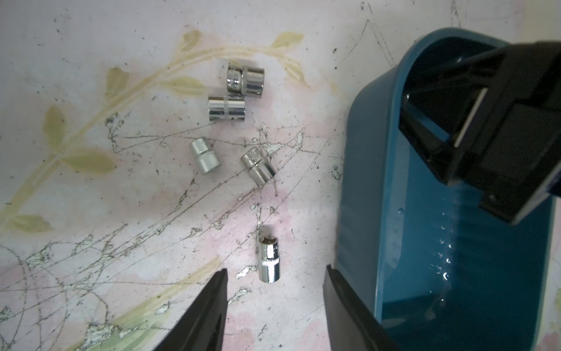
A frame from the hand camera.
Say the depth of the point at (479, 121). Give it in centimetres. ~9.7 centimeters
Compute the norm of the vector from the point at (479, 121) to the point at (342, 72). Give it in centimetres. ~10.7 centimeters
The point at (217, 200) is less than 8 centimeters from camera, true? nope
